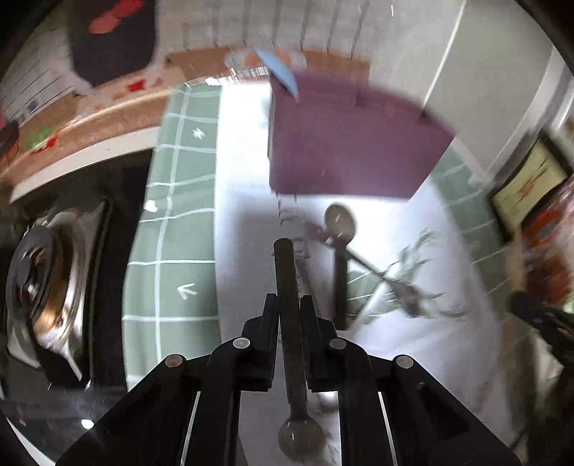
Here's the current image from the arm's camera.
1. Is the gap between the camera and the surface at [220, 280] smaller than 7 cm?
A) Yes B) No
B) No
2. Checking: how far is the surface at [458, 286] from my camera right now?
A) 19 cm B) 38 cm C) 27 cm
A) 19 cm
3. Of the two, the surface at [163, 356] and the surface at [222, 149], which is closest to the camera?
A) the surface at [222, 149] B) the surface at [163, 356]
B) the surface at [163, 356]
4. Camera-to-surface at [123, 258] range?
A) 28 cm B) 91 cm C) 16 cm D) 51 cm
C) 16 cm
